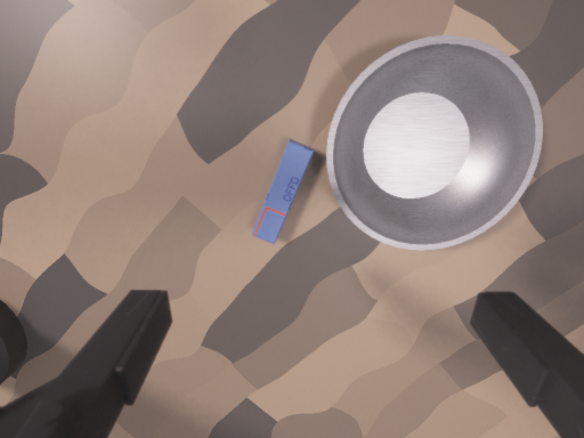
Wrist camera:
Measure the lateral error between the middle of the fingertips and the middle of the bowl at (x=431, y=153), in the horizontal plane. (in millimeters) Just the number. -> 70
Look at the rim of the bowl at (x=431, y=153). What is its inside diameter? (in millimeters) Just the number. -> 102
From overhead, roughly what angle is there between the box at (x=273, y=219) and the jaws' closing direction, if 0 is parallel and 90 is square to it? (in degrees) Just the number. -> 68
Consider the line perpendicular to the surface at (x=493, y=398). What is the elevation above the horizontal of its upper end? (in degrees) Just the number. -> 90
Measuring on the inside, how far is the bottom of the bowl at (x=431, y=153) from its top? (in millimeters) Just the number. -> 27
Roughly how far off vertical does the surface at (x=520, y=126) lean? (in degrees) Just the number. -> 21
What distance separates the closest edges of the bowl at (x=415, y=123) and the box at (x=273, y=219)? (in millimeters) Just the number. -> 11
